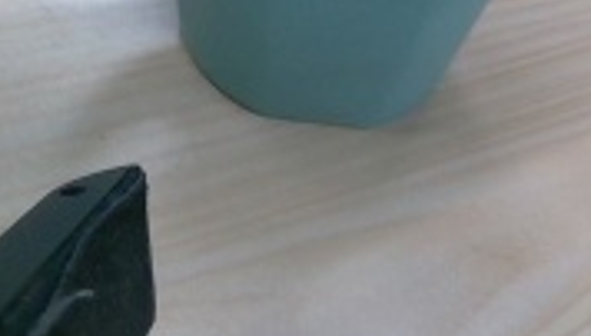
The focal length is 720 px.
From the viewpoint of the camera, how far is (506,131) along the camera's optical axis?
188 mm

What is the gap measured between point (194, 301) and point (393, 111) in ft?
0.224

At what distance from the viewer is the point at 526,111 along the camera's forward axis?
0.195 meters

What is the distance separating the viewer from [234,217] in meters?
0.154

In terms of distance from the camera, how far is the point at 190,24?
0.563 feet

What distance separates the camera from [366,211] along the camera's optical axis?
162 mm

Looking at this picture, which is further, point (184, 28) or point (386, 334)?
point (184, 28)

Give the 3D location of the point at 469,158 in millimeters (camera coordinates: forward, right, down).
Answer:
(179, 44, -2)

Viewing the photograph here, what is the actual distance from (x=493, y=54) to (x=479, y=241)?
0.227 feet

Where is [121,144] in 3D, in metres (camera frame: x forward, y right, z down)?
(0.161, -0.038, -0.005)

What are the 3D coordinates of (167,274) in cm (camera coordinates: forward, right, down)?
(14.3, -2.4, 2.1)

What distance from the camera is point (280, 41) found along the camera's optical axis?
0.505ft

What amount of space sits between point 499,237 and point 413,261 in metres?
0.024

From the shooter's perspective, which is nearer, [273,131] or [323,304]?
[323,304]

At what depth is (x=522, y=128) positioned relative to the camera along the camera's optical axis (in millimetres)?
190

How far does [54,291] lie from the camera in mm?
73

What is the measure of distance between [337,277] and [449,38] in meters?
0.059

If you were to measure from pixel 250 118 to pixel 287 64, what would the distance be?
0.065 ft

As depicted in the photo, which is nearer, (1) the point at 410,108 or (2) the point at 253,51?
(2) the point at 253,51

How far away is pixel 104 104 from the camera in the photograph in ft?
0.550

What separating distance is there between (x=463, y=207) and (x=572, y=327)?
36 millimetres
